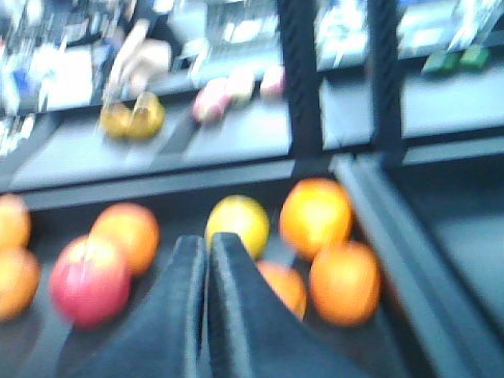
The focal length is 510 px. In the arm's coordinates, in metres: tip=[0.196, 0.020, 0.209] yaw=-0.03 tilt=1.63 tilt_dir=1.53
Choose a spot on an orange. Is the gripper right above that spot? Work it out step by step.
Orange: at (344, 276)
Going straight down, the gripper lands: below the image
Error right in the image ≈ 0.112 m
Error up in the image ≈ 0.353 m
Image right, in the arm's axes = (cos(yaw), sin(yaw)) = (cos(-0.03), sin(-0.03)) = (1.000, -0.030)
Image up, in the arm's axes = (-sin(yaw), cos(yaw)) = (0.030, 1.000)
Move = error right * image right + error up * image up = 0.112 * (1.000, -0.030) + 0.353 * (0.030, 1.000) = (0.123, 0.350) m
New position = tip + move = (0.196, 0.020) + (0.123, 0.350) = (0.319, 0.370) m
Length of the move = sqrt(0.123^2 + 0.350^2) = 0.371 m
Lined up (within 0.02 m)? 0.371 >= 0.02, so no
